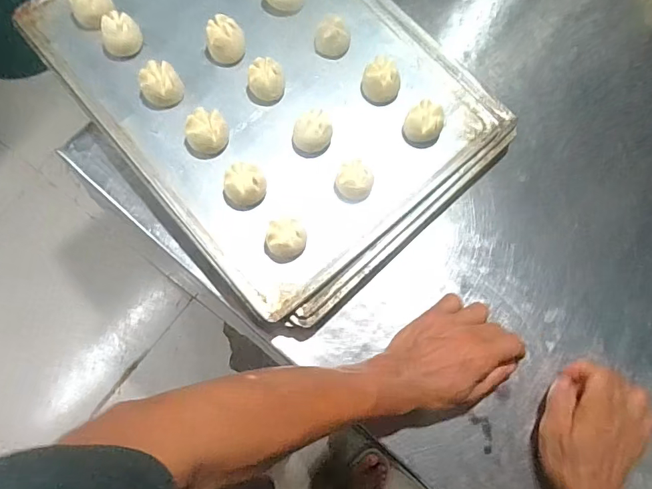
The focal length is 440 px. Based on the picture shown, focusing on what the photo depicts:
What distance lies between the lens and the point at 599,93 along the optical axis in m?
0.538

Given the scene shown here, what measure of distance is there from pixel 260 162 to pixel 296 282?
0.450ft

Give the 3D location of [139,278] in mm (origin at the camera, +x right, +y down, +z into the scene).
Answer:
(-531, 98, 1260)

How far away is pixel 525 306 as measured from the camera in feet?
1.560

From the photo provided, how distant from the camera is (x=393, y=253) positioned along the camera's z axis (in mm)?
469

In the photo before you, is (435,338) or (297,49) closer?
(435,338)

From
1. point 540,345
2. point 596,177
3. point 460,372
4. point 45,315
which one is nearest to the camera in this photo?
point 460,372

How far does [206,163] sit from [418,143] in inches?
8.97

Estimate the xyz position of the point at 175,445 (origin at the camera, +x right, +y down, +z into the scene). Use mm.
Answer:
(-88, 117, 257)

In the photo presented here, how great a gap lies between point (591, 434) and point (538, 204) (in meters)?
0.245

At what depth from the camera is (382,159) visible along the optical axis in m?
0.475

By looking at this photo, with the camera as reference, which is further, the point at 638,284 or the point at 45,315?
the point at 45,315

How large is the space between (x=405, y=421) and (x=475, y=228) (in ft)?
0.731

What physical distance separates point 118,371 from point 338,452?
0.616m

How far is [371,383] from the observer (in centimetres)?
37.7

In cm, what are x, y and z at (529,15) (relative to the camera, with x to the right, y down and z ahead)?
(26.1, -29.3, 55.8)

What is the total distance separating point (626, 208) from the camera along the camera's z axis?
1.676 feet

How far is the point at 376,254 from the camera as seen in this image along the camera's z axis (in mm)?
454

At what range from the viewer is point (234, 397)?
29.7cm

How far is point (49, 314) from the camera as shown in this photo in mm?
1244

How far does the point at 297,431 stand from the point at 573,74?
1.736 ft

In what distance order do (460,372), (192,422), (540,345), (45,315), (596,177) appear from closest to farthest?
1. (192,422)
2. (460,372)
3. (540,345)
4. (596,177)
5. (45,315)

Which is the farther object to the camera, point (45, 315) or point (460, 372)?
point (45, 315)
